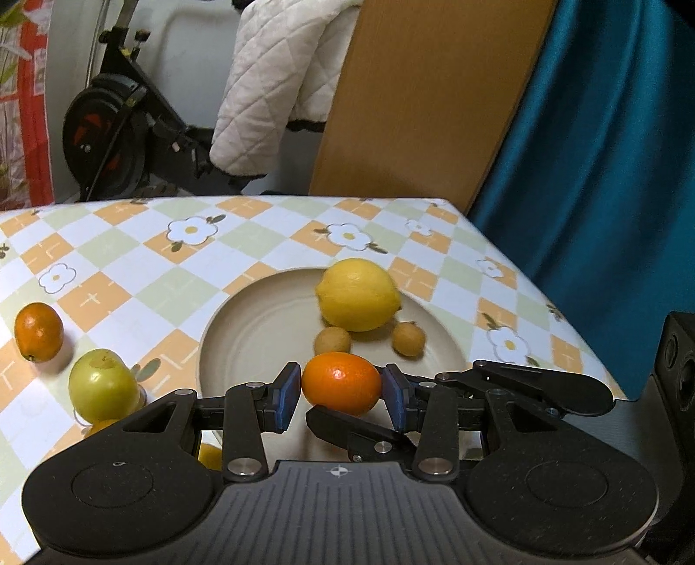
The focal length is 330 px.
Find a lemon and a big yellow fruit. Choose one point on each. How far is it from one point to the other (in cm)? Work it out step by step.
Lemon: at (358, 297), depth ≈ 23.2 cm
Big yellow fruit: at (102, 387), depth ≈ 13.7 cm
Gap across the image ≈ 15.1 cm
Depth gap = 23.2 − 13.7 = 9.5 cm
Total distance = √(gap across the image² + depth gap²) = √(15.1² + 9.5²) = 17.8 cm
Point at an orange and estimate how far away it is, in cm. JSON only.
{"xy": [339, 381], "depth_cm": 14.8}
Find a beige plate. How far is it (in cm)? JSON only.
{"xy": [269, 324], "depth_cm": 24.3}
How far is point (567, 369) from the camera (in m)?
0.30
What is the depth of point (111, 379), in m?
0.14
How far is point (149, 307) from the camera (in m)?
0.23
